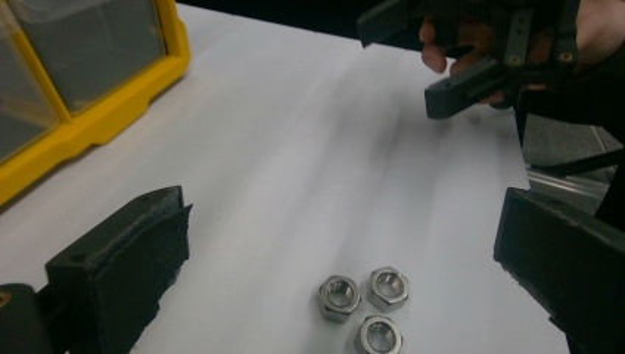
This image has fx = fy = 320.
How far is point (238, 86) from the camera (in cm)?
32.6
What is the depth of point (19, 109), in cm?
19.8
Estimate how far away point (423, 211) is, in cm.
23.3
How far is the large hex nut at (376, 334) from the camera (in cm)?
15.6
